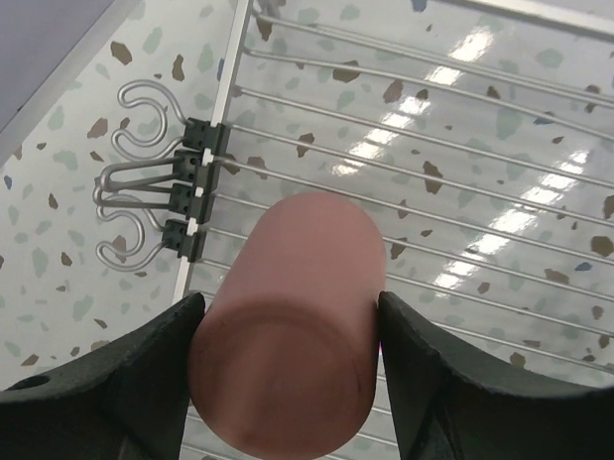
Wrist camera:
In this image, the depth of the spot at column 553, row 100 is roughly 11.0 inches.
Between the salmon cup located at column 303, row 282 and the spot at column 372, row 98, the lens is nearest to the salmon cup located at column 303, row 282.
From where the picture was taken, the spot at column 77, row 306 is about 12.9 inches away.
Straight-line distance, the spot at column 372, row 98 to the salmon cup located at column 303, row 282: 8.2 inches.
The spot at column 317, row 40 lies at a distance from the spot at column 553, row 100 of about 7.1 inches.
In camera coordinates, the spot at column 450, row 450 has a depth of 2.8 inches.
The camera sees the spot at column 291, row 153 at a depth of 11.8 inches.
